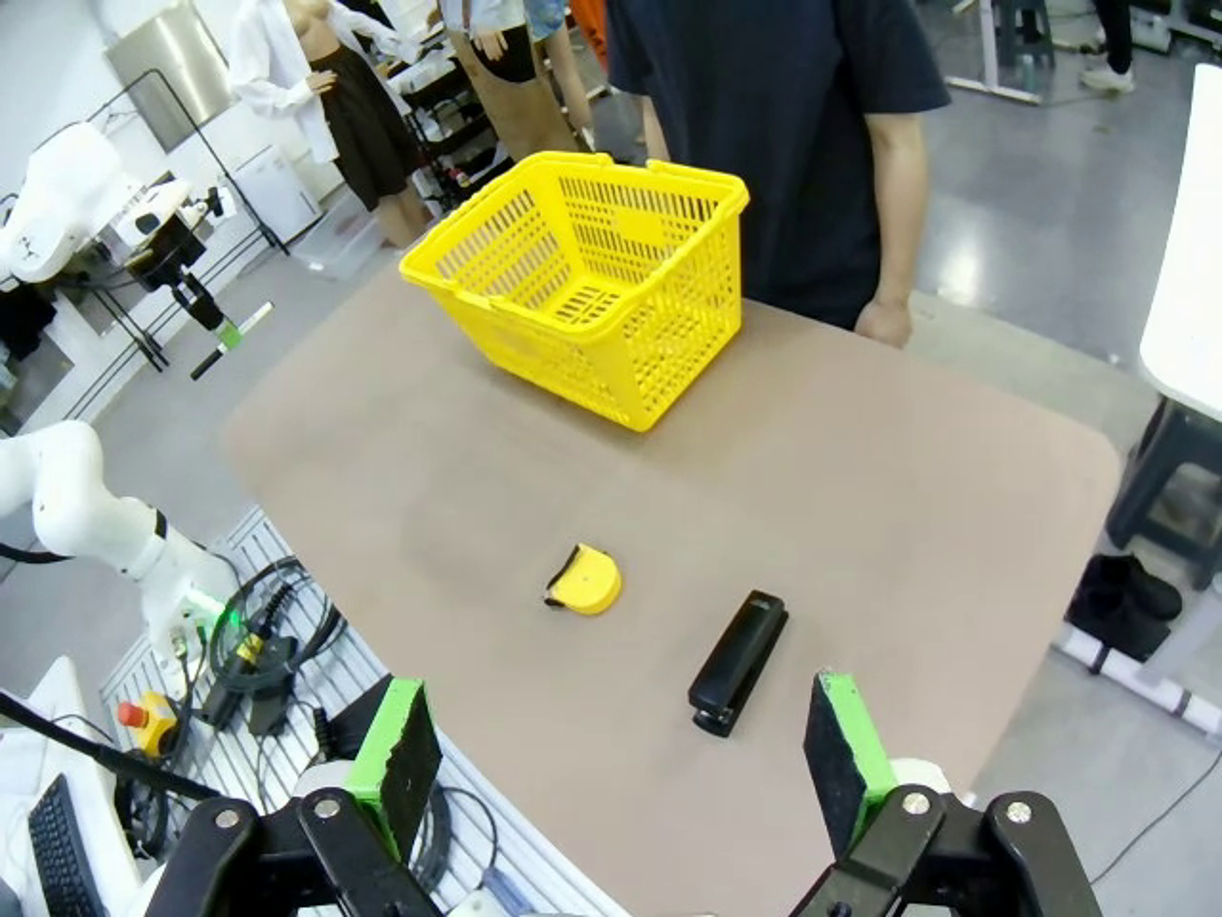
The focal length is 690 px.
Question: Test: the tape measure width greater than 0.03 meters? Return a boolean.
Answer: true

Question: Hey, which is nearer the camera, the basket or the tape measure?
Answer: the tape measure

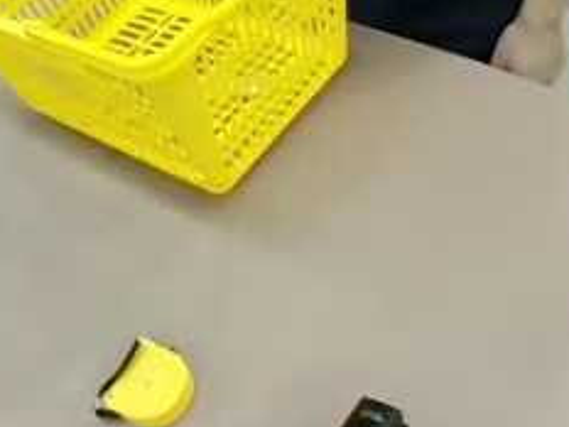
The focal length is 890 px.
Question: Test: the yellow tape measure width greater than 0.1 meters? Return a boolean.
Answer: false

